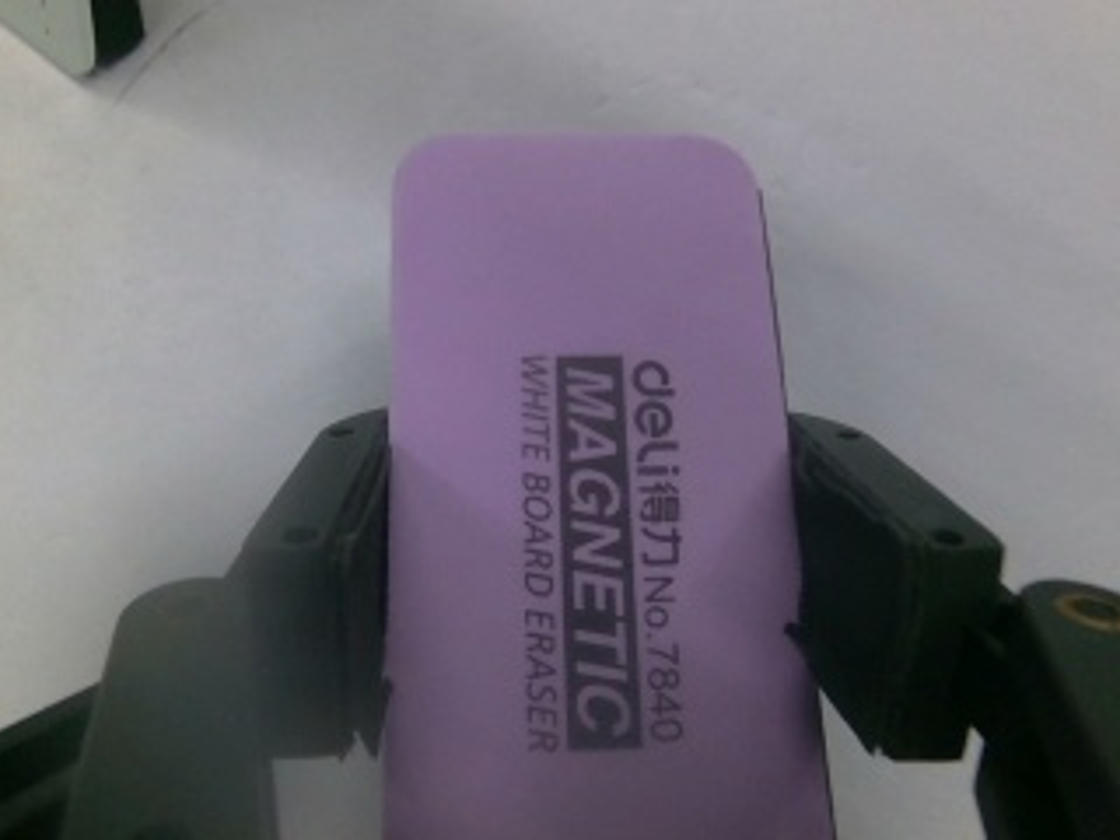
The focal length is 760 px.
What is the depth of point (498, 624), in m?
0.084
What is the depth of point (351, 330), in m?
0.137
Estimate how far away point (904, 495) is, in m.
0.076
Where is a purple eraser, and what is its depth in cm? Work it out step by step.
Position in the image: (603, 701)
Opposite edges: (393, 488), (789, 488)
Apparent size = 789 - 393 = 396 px
Real size: about 4.5 cm
Depth = focal length * real size / apparent size = 760 * 4.5 / 396 = 8.6 cm
